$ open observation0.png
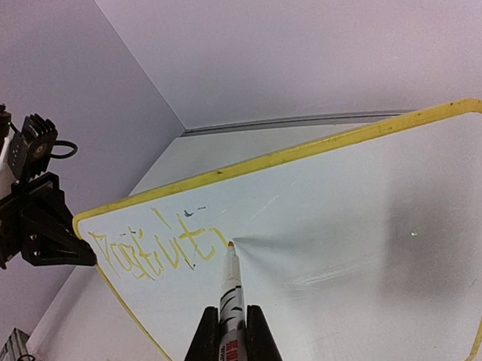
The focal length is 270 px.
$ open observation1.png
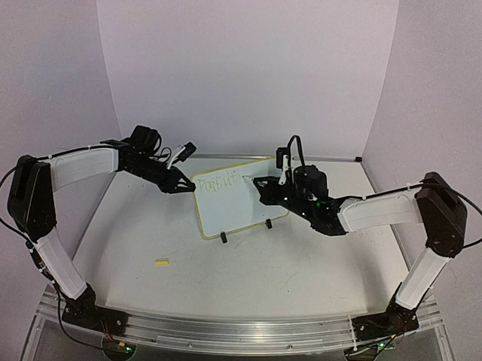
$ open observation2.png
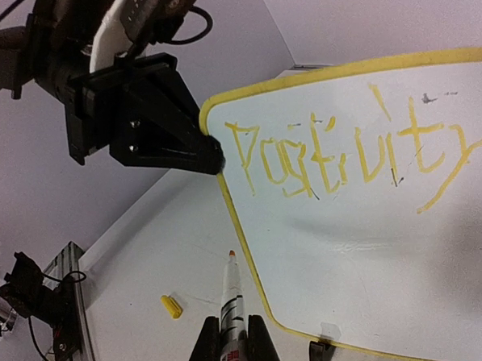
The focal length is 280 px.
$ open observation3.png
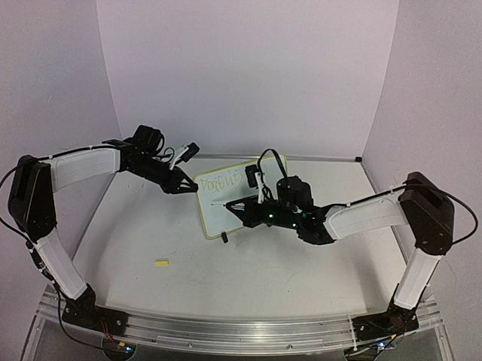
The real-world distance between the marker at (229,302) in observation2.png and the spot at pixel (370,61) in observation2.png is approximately 11.7 cm.
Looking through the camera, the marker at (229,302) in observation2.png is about 10.6 cm away.
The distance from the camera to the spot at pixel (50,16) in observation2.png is 17.0 cm.
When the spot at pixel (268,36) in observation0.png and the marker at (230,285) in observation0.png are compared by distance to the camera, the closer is the marker at (230,285) in observation0.png.
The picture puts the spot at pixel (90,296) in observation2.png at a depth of 43.6 cm.
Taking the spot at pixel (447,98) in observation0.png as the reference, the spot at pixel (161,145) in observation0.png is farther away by 40.7 cm.
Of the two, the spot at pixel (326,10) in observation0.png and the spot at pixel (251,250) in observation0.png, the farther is the spot at pixel (326,10) in observation0.png.
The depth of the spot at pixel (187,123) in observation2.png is 17.2 cm.
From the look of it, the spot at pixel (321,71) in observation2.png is 11.7 cm from the camera.
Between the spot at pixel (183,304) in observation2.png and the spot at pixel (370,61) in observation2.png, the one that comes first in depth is the spot at pixel (370,61) in observation2.png.
